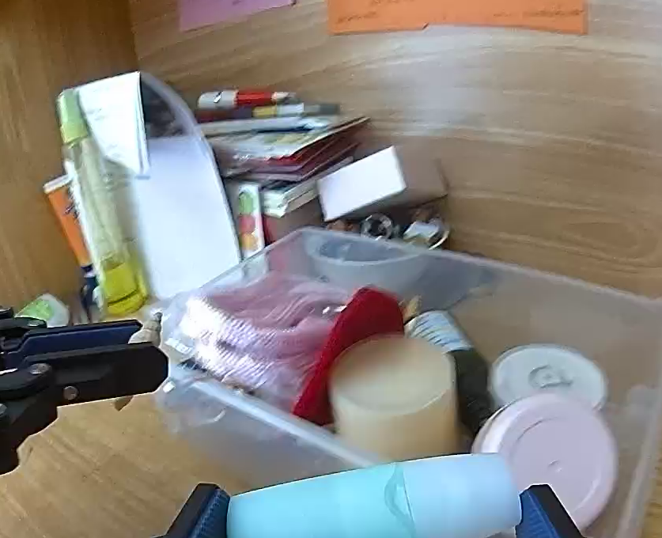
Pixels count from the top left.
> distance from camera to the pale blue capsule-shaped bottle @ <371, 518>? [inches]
3.9 inches
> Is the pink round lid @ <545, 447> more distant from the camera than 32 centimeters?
No
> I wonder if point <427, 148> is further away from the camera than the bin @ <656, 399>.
Yes
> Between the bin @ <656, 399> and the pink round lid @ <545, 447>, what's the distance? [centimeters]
4.9 centimeters
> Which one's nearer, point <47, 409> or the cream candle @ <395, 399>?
Point <47, 409>
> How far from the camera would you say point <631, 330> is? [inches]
8.9 inches
